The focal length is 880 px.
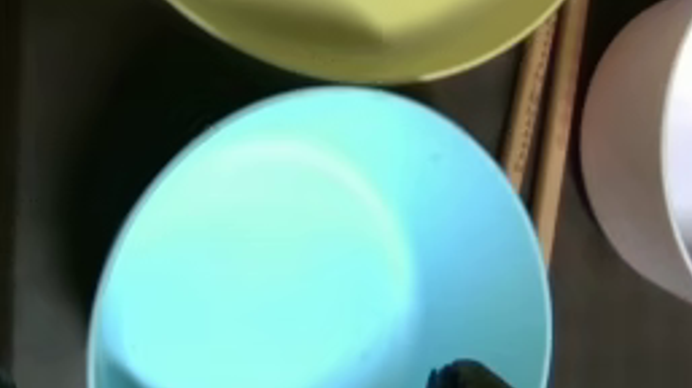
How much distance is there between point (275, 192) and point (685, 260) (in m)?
0.11

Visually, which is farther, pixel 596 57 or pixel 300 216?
pixel 596 57

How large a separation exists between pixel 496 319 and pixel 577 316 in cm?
6.9

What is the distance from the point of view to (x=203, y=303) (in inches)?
9.38

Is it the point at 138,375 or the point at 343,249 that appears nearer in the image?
the point at 138,375

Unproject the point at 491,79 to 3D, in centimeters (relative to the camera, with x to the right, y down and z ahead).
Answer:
(4.4, -3.6, 28.2)

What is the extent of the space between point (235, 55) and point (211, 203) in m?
0.04

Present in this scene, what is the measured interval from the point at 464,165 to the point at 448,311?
0.05 metres

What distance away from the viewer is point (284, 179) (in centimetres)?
24.5

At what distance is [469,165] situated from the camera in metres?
0.23

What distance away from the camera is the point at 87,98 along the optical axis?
8.71 inches

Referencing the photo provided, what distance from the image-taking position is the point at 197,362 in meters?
0.24

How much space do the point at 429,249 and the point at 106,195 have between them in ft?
0.30

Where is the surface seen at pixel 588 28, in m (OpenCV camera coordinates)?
(0.079, -0.055, 0.300)

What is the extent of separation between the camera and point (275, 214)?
0.806 ft

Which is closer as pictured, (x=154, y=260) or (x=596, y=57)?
(x=154, y=260)

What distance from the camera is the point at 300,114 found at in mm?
217

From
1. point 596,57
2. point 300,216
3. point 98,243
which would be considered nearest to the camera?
point 98,243

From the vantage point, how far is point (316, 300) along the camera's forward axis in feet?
0.83

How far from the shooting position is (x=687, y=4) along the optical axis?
0.885 ft

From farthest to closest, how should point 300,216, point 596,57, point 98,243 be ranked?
point 596,57 → point 300,216 → point 98,243

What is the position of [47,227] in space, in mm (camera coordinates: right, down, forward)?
(-77, 9, 219)

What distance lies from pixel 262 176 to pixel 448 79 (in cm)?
7.0
